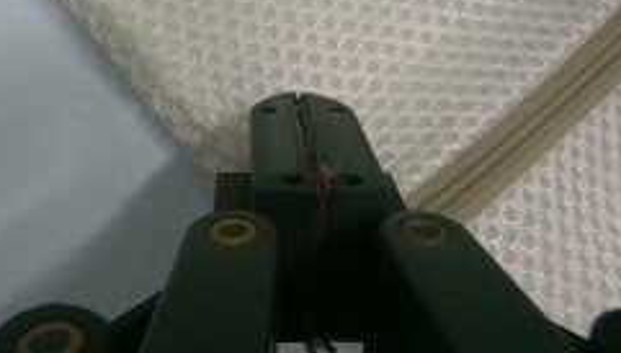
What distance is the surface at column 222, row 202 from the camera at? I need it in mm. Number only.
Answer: 81
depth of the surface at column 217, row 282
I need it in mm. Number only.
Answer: 61
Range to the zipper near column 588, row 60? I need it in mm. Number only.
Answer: 141
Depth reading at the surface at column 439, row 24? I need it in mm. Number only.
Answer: 130
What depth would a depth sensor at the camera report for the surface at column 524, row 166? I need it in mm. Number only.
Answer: 122
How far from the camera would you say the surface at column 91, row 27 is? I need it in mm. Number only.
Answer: 107
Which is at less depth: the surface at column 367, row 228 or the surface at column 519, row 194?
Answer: surface at column 367, row 228
